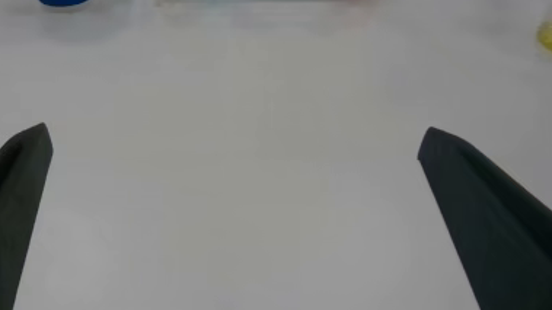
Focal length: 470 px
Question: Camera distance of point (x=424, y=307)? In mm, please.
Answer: 261

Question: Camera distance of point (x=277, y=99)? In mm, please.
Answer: 381

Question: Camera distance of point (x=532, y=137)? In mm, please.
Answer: 379

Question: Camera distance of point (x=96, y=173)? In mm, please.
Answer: 300

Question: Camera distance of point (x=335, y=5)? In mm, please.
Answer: 515

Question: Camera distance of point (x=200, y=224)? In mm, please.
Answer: 280

